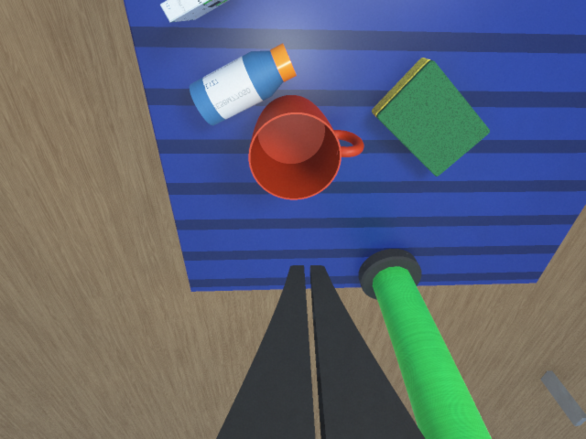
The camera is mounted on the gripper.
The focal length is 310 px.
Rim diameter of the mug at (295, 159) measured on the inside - 8.0 centimetres
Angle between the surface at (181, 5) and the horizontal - 0 degrees
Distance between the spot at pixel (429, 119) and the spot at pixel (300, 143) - 13.6 centimetres
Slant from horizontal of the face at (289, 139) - 0 degrees
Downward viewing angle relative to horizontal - 56 degrees
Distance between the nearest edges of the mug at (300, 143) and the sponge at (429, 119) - 2.7 centimetres
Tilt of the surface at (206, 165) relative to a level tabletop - 0 degrees
